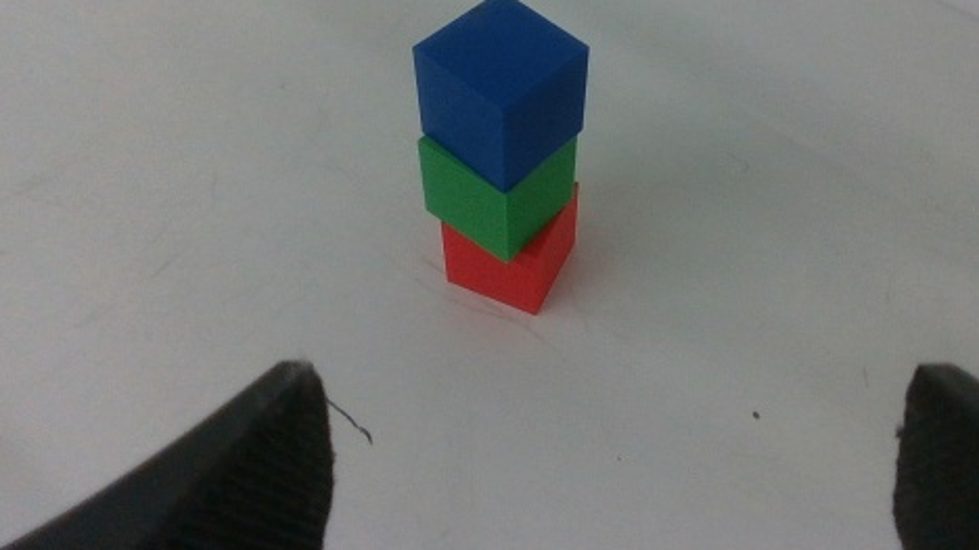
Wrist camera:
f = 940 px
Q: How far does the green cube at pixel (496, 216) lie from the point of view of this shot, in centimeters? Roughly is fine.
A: 41 centimeters
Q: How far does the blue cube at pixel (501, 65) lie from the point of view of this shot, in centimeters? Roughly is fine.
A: 36 centimeters
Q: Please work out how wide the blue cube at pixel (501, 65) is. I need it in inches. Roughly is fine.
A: 3 inches
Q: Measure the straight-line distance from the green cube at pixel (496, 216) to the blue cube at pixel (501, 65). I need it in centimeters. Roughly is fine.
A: 8 centimeters
